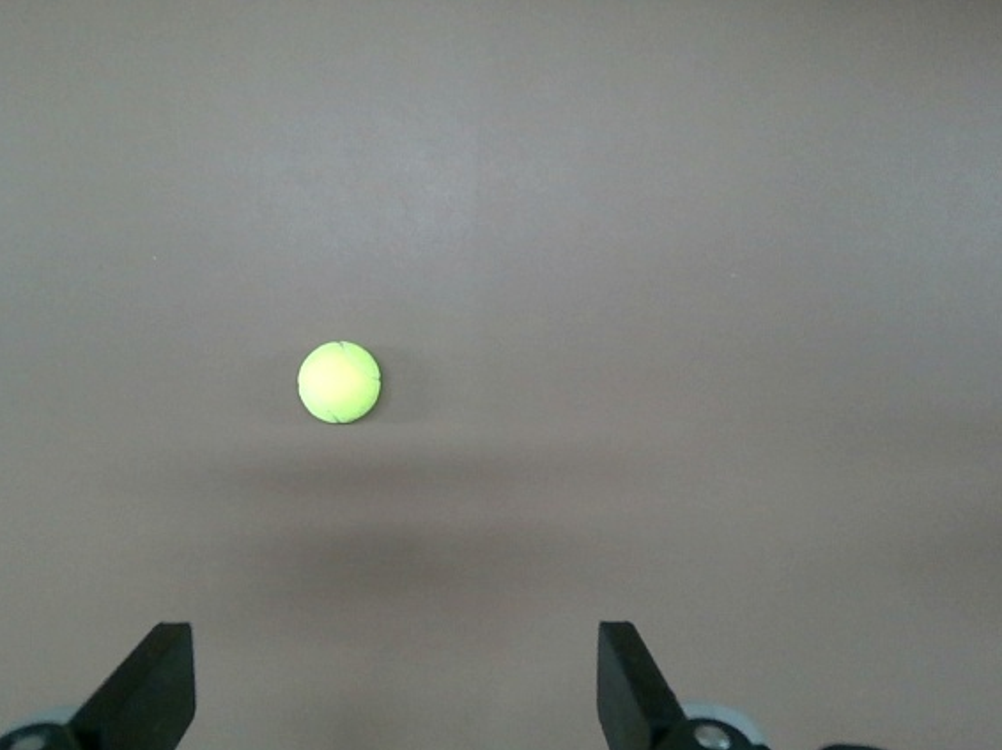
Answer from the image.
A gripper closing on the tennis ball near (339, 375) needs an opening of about 6.5 centimeters.
